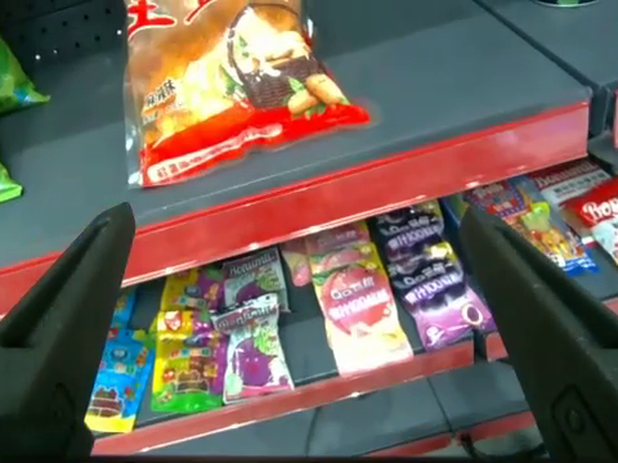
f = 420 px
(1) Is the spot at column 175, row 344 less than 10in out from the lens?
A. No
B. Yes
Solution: A
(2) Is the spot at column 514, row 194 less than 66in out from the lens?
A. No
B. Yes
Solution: B
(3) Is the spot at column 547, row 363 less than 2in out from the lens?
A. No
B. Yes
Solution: A
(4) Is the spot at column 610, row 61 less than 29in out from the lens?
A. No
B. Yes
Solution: B
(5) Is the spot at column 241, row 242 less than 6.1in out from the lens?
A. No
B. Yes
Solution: A
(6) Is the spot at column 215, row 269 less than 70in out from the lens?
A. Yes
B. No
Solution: A
